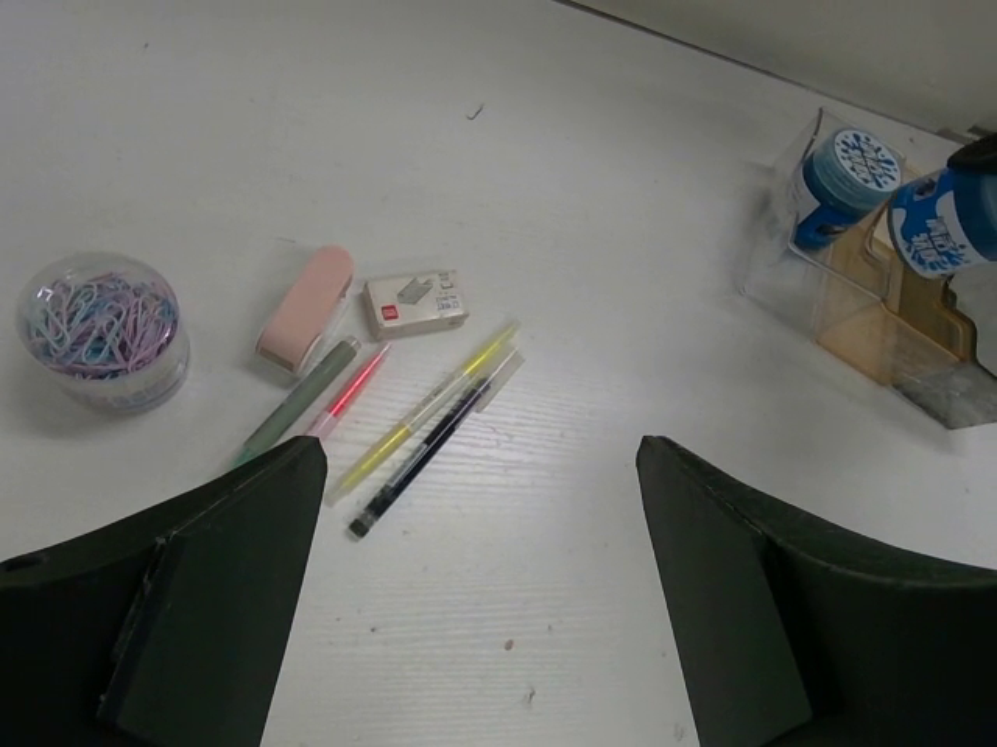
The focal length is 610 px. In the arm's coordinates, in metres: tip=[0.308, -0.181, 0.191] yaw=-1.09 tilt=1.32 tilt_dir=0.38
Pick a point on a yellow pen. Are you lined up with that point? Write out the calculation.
Yellow pen: at (455, 382)
Going straight down, the gripper lands at: (365, 551)
Offset right in the picture ~ 0.043 m
Offset up in the picture ~ 0.095 m
Picture right, in the arm's axes = (cos(yaw), sin(yaw)) = (cos(-1.09), sin(-1.09)) = (0.462, -0.887)
Picture up, in the arm's axes = (-sin(yaw), cos(yaw)) = (0.887, 0.462)
Move = offset right * picture right + offset up * picture up = 0.043 * (0.462, -0.887) + 0.095 * (0.887, 0.462) = (0.104, 0.006) m
Target = tip + move = (0.308, -0.181) + (0.104, 0.006) = (0.412, -0.175) m
Length of the move = sqrt(0.104**2 + 0.006**2) = 0.104 m
Lined up (within 0.02 m)? 0.104 >= 0.02, so no
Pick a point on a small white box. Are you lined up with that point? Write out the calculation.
Small white box: at (407, 304)
Going straight down, the gripper lands at: (365, 551)
Offset right in the picture ~ 0.010 m
Offset up in the picture ~ 0.134 m
Picture right, in the arm's axes = (cos(yaw), sin(yaw)) = (cos(-1.09), sin(-1.09)) = (0.462, -0.887)
Picture up, in the arm's axes = (-sin(yaw), cos(yaw)) = (0.887, 0.462)
Move = offset right * picture right + offset up * picture up = 0.010 * (0.462, -0.887) + 0.134 * (0.887, 0.462) = (0.123, 0.053) m
Target = tip + move = (0.308, -0.181) + (0.123, 0.053) = (0.431, -0.128) m
Length of the move = sqrt(0.123**2 + 0.053**2) = 0.134 m
Lined up (within 0.02 m)? 0.134 >= 0.02, so no
